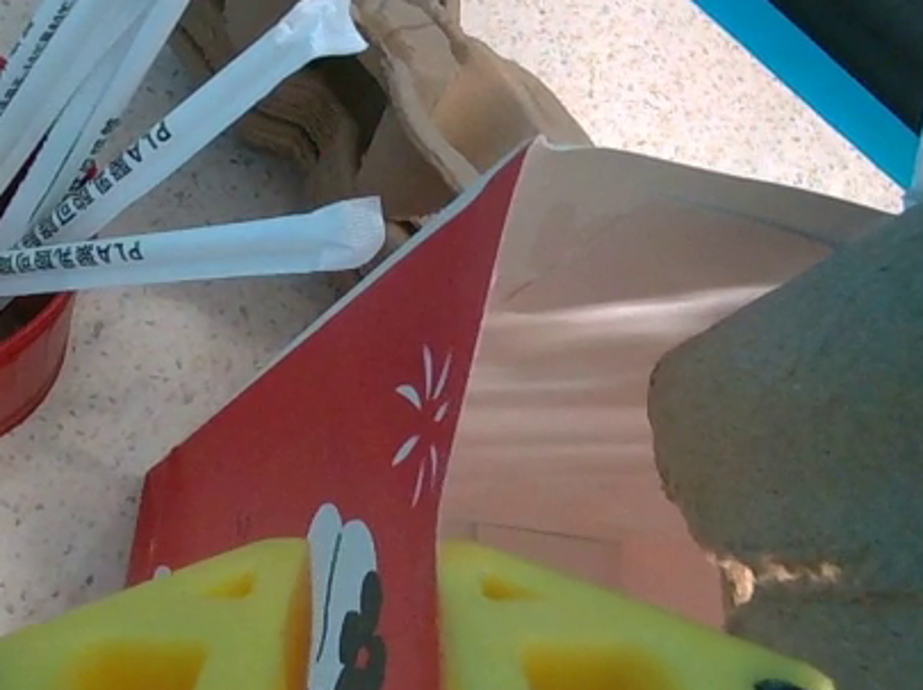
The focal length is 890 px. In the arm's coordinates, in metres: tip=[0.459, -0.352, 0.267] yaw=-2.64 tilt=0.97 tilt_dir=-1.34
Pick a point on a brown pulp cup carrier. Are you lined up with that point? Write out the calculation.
Brown pulp cup carrier: pixel (404, 121)
Going straight down, the gripper lands at: (109, 647)
Error right in the picture ≈ 0.051 m
Error up in the picture ≈ 0.139 m
Picture right, in the arm's axes = (cos(yaw), sin(yaw)) = (cos(-2.64), sin(-2.64)) = (-0.877, -0.481)
Picture up, in the arm's axes = (-sin(yaw), cos(yaw)) = (0.481, -0.877)
Move = error right × picture right + error up × picture up = 0.051 × (-0.877, -0.481) + 0.139 × (0.481, -0.877) = (0.022, -0.146) m
New position = tip + move = (0.459, -0.352) + (0.022, -0.146) = (0.481, -0.498) m
Distance to move = √(0.022² + (-0.146)²) = 0.148 m
Lined up (within 0.02 m)? 0.148 ≥ 0.02, so no
